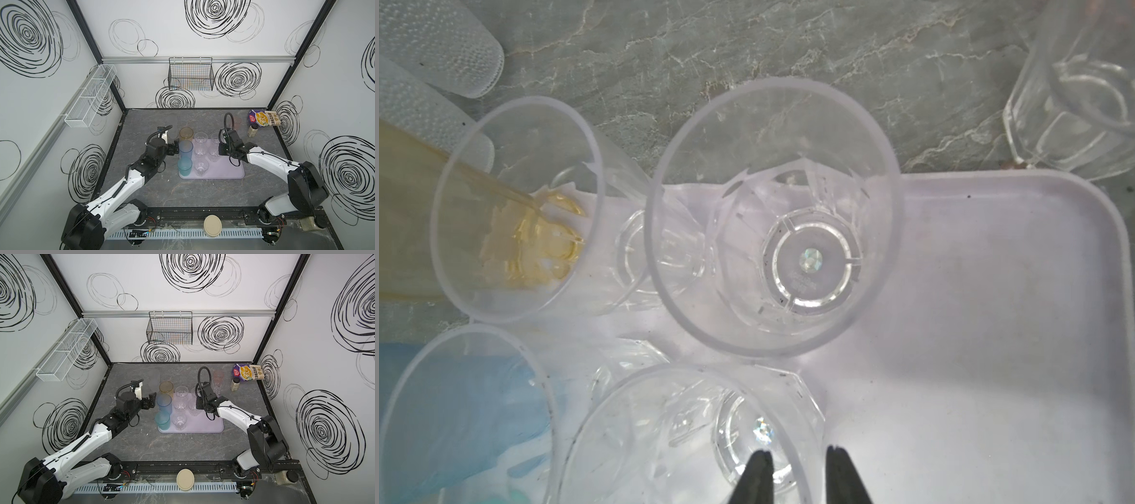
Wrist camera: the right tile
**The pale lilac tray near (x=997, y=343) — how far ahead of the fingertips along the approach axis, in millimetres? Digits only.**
67

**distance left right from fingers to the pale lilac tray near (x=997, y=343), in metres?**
right by 0.101

